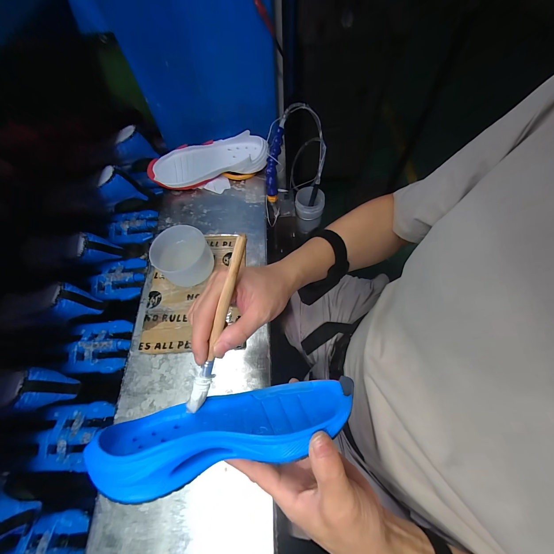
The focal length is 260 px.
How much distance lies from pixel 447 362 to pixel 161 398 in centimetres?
38.4

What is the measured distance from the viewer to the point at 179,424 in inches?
10.10

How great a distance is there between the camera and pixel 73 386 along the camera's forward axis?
423mm

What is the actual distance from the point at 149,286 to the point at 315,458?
41.8 centimetres

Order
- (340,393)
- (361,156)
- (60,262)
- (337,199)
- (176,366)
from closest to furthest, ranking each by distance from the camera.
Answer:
(340,393)
(176,366)
(60,262)
(361,156)
(337,199)

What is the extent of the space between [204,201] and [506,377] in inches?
22.87

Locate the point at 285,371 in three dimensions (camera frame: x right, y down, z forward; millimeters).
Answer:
(23, 248, 680)

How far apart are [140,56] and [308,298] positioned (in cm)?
57.9

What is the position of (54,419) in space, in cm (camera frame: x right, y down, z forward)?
(-37.2, 23.9, 43.2)

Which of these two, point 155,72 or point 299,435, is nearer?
point 299,435

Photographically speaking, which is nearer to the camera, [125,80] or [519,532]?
[519,532]

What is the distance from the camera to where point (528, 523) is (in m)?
0.16

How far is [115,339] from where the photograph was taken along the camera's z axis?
478mm

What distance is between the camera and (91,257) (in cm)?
51.4

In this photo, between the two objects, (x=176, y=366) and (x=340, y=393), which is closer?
(x=340, y=393)

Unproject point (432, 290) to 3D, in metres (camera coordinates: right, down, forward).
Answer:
(0.151, 0.013, 0.251)

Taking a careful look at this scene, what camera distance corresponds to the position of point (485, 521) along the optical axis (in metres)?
0.19

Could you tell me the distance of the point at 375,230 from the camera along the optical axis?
0.36 meters

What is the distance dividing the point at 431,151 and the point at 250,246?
1425mm

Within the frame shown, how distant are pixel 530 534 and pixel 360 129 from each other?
51.39 inches

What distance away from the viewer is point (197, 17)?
1.477 ft

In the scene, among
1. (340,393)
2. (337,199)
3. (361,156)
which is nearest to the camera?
(340,393)

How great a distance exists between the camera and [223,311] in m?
0.24
